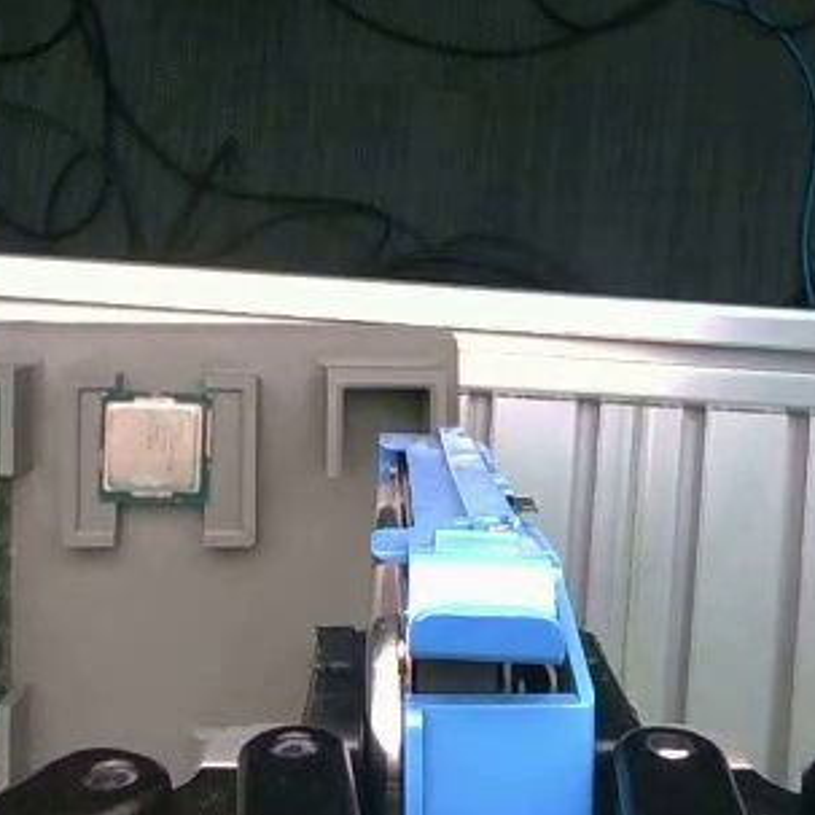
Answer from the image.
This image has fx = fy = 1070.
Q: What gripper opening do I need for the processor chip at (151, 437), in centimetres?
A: ~3.3cm.
